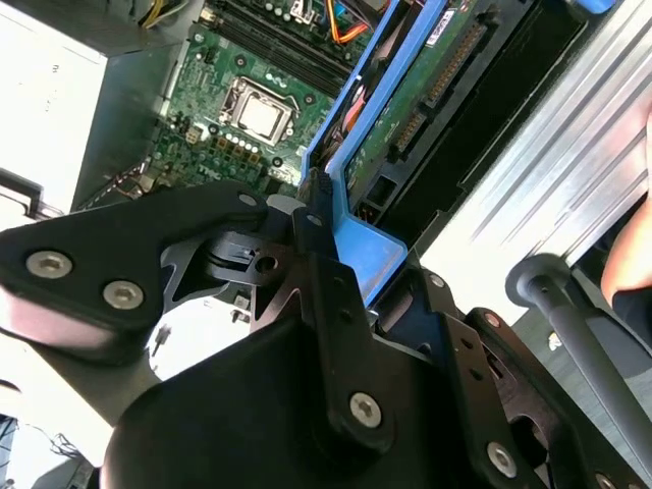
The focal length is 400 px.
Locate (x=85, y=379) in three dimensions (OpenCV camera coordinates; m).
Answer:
(-0.037, 0.021, 0.062)

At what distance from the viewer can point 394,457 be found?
0.216ft

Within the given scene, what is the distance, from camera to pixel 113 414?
0.197 ft

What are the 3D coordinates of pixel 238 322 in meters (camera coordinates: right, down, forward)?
(-0.074, 0.069, 0.348)

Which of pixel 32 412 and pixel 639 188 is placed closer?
pixel 32 412

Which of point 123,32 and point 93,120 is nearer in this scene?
point 93,120

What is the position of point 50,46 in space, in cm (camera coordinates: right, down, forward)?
(-17.7, -12.6, 25.7)

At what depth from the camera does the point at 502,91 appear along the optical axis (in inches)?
4.68

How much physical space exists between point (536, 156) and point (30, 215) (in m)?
0.49

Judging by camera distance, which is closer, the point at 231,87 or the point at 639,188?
the point at 231,87

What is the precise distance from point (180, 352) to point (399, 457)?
59.9 cm

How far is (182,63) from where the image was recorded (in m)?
0.39

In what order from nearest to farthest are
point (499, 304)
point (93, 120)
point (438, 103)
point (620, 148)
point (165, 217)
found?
point (165, 217) < point (438, 103) < point (93, 120) < point (620, 148) < point (499, 304)

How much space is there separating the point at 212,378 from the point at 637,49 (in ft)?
1.67

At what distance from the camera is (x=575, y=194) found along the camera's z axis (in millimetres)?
468

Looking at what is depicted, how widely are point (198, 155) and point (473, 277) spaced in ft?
1.22

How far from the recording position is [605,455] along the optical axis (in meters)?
0.09

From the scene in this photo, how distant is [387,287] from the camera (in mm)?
135

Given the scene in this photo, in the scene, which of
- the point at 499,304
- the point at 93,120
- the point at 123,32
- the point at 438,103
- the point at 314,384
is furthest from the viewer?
the point at 499,304

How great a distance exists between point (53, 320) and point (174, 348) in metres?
0.59

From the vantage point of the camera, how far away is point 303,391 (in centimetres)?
6.9

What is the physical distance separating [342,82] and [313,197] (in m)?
0.28

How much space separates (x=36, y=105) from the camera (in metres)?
0.28
